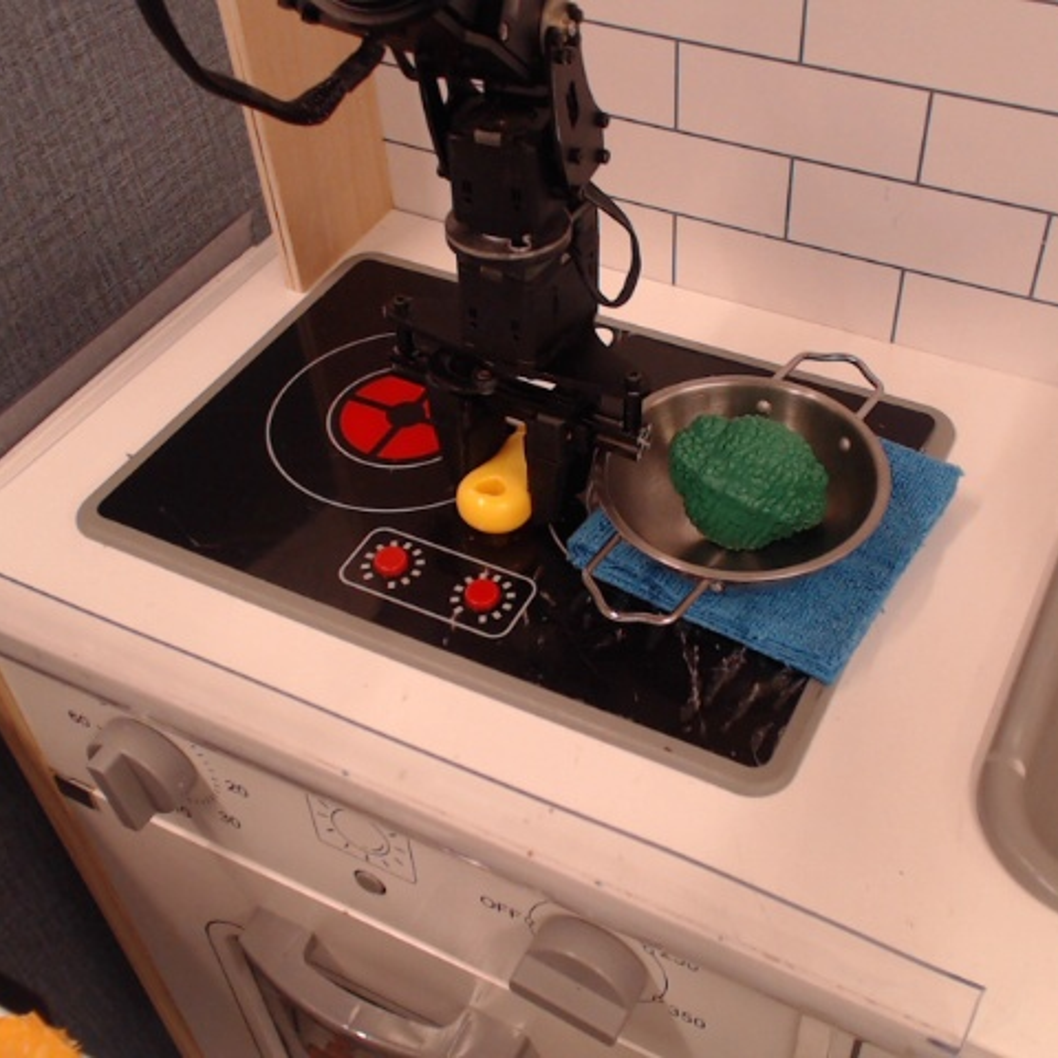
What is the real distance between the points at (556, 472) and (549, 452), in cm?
0.8
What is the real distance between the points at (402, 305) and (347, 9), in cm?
16.9
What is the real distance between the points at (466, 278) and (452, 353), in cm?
4.0
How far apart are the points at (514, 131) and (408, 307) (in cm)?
9.5
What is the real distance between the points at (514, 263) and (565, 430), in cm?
6.1
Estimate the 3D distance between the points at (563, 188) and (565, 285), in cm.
4.1
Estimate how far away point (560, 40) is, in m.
0.382
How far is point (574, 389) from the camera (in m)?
0.450
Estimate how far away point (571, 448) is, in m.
0.451
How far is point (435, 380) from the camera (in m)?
0.464
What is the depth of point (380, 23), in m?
0.310
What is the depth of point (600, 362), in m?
0.443
